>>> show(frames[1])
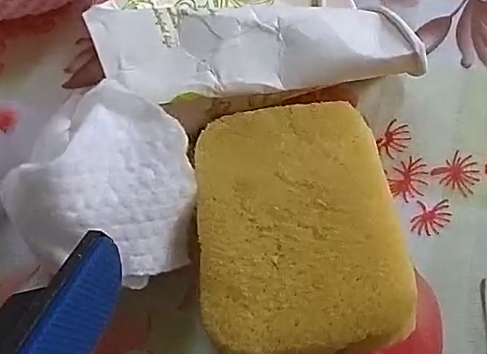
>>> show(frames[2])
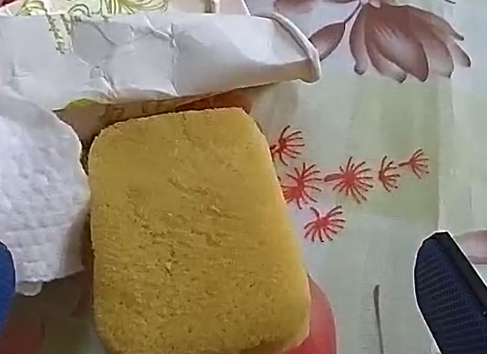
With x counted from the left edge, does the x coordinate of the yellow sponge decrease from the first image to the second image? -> yes
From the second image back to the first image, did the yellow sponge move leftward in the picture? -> no
